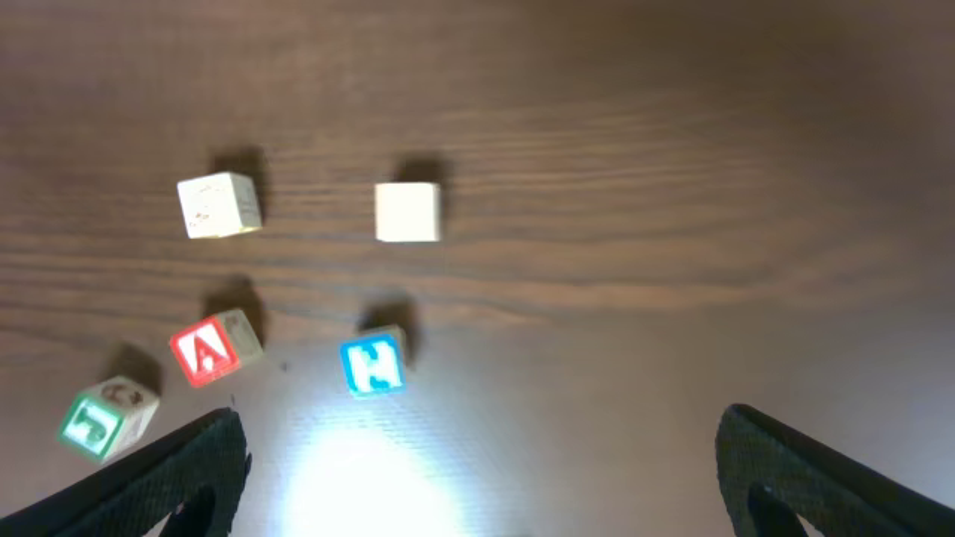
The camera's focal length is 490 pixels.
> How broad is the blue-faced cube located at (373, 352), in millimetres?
32mm
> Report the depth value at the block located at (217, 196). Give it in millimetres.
257mm
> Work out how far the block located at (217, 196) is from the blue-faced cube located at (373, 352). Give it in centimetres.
11.8cm
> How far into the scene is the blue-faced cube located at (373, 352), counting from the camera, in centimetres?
26.1cm
